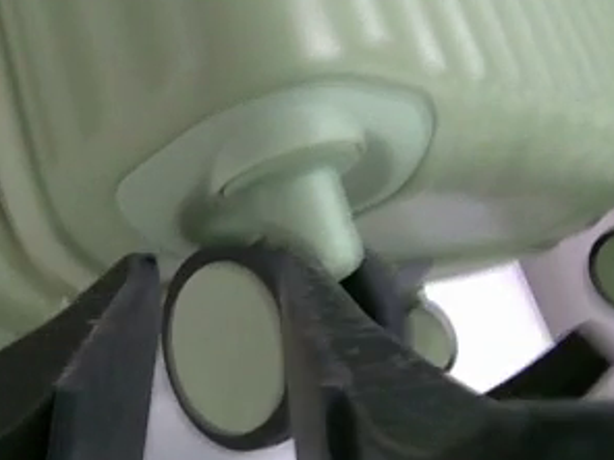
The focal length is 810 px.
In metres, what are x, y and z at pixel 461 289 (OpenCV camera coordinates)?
(0.132, 0.050, 0.719)

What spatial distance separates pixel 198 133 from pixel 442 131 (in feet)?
0.26

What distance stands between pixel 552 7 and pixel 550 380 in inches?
6.32

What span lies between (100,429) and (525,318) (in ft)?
2.42

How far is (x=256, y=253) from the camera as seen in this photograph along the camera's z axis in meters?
0.21

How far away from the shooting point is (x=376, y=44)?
0.22 metres

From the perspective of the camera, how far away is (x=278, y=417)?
0.20 meters

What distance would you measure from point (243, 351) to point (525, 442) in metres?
0.18

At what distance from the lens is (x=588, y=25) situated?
15.41 inches

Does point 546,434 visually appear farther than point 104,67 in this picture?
No

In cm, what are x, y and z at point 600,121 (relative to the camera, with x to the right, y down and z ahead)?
(12.5, -4.7, 35.3)

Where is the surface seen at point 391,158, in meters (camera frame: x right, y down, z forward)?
(0.024, -0.021, 0.239)

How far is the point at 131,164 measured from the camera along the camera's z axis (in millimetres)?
226

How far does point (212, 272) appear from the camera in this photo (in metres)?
0.22

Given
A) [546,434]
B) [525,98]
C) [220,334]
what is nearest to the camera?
[546,434]

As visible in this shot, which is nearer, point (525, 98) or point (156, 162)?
point (156, 162)

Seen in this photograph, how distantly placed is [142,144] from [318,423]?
161mm

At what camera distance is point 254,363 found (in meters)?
0.21

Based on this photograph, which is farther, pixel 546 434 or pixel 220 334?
pixel 220 334

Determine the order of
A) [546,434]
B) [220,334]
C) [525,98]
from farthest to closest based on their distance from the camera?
[525,98] > [220,334] > [546,434]

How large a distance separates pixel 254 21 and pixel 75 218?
0.277 feet

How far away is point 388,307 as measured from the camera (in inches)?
8.63

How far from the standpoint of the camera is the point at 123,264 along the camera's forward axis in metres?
0.14
